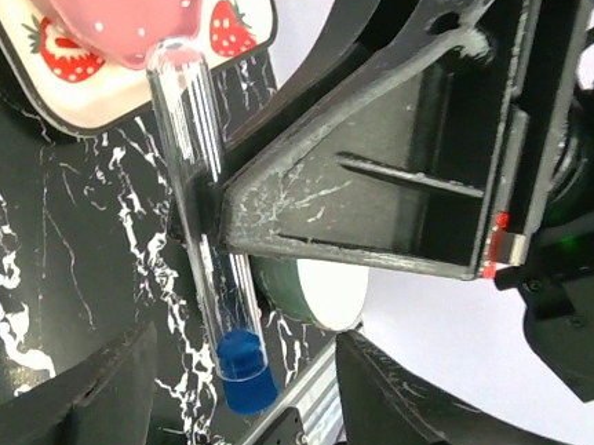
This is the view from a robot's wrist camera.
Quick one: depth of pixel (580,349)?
23.2 centimeters
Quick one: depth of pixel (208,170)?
10.8 centimeters
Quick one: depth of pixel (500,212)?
15.8 centimeters
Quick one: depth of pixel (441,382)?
74.0 centimeters
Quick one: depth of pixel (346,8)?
16.9 centimeters
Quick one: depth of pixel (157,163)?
45.3 centimeters
